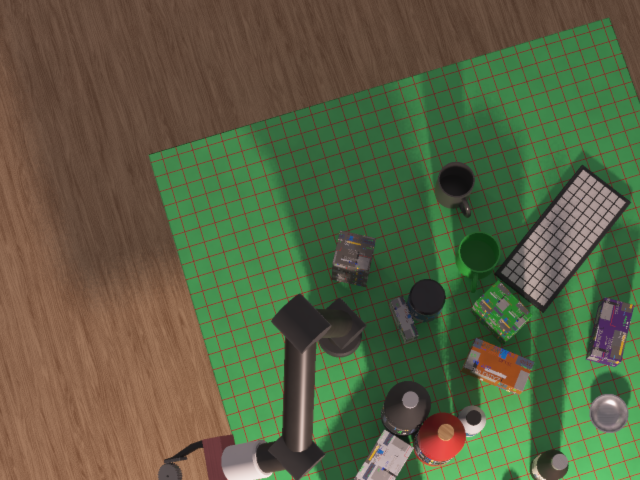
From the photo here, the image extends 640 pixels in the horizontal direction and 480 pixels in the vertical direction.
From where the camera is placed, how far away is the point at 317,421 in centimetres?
349.5

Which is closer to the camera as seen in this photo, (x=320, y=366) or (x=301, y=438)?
(x=301, y=438)

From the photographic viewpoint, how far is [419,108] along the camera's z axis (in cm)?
362.6

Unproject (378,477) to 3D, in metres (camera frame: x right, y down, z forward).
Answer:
(0.117, 0.475, 3.405)

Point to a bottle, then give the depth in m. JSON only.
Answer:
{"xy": [405, 408], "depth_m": 3.216}

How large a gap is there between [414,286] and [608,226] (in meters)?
0.447

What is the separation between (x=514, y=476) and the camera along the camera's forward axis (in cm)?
347.4

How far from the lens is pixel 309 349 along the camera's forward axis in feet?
9.459

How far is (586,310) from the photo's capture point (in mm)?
3542

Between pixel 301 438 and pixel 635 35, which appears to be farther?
pixel 635 35

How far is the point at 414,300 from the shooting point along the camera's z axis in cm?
343.3

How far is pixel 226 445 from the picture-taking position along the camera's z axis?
10.183 feet

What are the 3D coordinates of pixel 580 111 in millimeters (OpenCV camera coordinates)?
(554, -273, 3626)

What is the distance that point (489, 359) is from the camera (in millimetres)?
3445

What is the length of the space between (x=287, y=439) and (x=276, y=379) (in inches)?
20.85

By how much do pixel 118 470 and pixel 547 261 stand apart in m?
1.261

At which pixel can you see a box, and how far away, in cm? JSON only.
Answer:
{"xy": [497, 366], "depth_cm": 344.2}

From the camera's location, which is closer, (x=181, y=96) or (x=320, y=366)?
(x=320, y=366)

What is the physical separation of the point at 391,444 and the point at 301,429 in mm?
490
